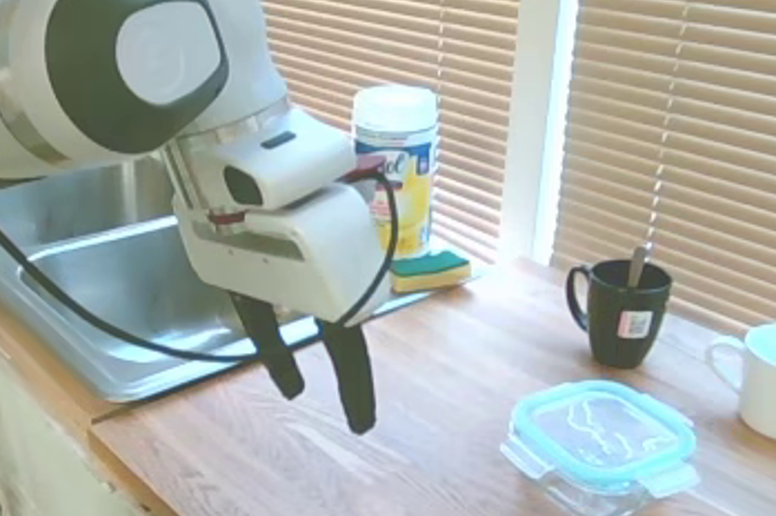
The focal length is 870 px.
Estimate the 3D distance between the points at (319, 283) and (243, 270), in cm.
9.3
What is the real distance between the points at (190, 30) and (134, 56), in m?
0.040
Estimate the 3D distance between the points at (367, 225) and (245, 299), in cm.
15.9
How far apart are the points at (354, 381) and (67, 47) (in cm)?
27.6
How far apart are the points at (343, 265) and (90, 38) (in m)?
0.179
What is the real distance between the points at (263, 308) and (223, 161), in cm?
15.6
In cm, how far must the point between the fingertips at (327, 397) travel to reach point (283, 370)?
4.4
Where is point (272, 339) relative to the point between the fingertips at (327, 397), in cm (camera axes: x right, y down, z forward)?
-4.2, -4.3, 0.7
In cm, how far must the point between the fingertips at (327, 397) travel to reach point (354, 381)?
6.1
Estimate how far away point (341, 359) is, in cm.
57.1
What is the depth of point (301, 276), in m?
0.539
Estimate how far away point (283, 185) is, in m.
0.484
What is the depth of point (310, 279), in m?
0.532
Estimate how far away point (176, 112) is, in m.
0.439
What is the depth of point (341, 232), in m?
0.502
